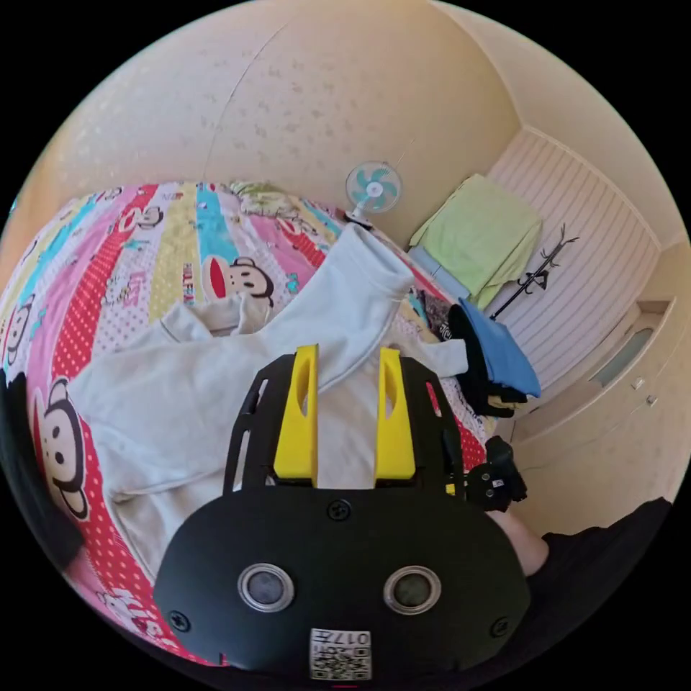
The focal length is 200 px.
[request] From this vantage point, how far off is point (232, 308)? No need to be exact.
[reply] About 0.33 meters.
[request] How far into the scene is point (509, 284), counting from the camera? No need to be exact.
[reply] About 1.71 meters.
[request] So how far away from us is point (236, 196) in this picture? No need to be exact.
[reply] About 0.78 meters.
[request] Estimate the distance that separates point (232, 308) and point (509, 284). No need to be exact.
[reply] About 2.47 meters.
[request] Tell me if point (349, 198) is beyond 0.93 meters from the camera.
[reply] Yep.
[request] How much distance lies between point (349, 198) and point (306, 443), point to point? No need to be exact.
[reply] About 1.55 meters.
[request] Distance of point (306, 443) from the lens? No need to be exact.
[reply] About 0.07 meters.
